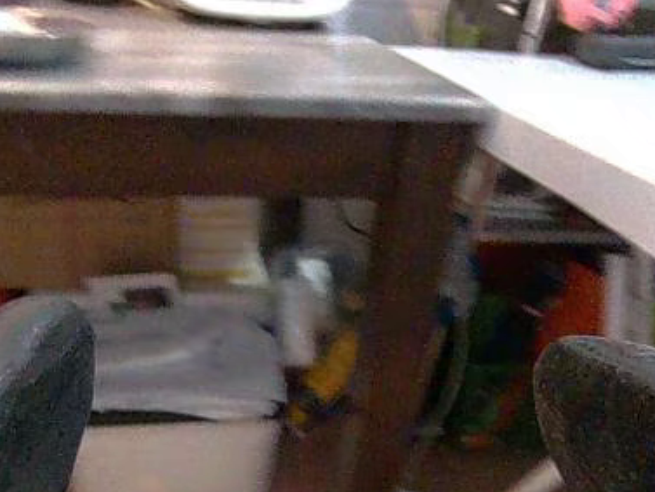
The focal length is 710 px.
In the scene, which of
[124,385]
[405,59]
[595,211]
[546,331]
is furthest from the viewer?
[546,331]

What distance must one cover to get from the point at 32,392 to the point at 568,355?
0.070 metres

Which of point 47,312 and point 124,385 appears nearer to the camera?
point 47,312

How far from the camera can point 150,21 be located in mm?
919

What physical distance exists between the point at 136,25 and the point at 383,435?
576mm

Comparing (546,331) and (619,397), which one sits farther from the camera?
(546,331)

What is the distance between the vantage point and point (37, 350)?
7.8 cm

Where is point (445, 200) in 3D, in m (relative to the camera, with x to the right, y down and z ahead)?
(0.108, -0.041, 0.670)

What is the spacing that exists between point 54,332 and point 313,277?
3.771 feet

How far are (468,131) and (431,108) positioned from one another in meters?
0.048

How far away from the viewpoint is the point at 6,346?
7.7 centimetres

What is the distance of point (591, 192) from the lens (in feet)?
1.632

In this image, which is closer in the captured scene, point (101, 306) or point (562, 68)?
point (562, 68)

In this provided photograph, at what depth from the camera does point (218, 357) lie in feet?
3.384

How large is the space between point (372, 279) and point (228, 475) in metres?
0.471

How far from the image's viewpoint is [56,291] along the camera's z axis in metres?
1.104

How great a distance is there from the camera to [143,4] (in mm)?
1091

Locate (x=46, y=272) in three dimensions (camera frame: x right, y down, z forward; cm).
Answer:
(-44.3, 4.1, 108.4)

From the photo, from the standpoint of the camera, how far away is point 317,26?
975 mm

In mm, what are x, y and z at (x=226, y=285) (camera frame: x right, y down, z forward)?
(-171, 68, 1187)

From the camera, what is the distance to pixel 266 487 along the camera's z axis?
3.584ft

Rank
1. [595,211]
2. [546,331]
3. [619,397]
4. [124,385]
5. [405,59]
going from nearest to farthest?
[619,397], [595,211], [405,59], [124,385], [546,331]

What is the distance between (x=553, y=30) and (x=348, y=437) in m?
0.593
